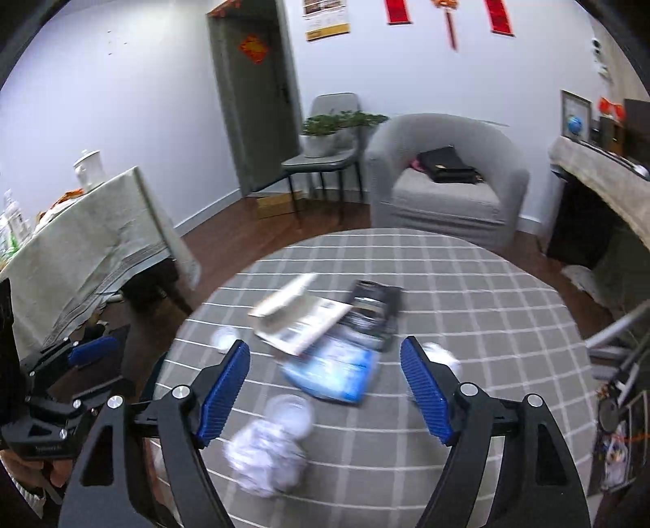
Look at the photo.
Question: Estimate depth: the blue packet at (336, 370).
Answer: About 7.6 inches

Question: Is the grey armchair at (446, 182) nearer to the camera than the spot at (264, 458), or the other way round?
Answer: The spot at (264, 458)

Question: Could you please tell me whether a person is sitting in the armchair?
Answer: No, nobody is sitting in the armchair.

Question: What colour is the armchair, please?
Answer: Grey

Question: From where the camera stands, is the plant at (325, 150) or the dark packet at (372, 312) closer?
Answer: The dark packet

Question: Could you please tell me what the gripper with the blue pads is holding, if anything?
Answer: Nothing

